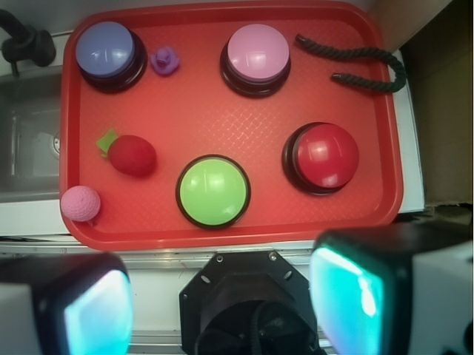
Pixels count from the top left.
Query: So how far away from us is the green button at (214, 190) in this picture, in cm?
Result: Approximately 26.6 cm.
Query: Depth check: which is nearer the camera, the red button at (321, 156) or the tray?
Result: The red button, I think.
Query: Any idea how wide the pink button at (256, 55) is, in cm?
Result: It measures about 7.5 cm.
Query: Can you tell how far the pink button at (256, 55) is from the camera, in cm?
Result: Approximately 28.5 cm.
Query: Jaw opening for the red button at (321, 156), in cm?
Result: 7.3 cm, roughly.
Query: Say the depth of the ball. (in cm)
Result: About 26.3 cm.
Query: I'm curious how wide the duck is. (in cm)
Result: The duck: about 3.3 cm.
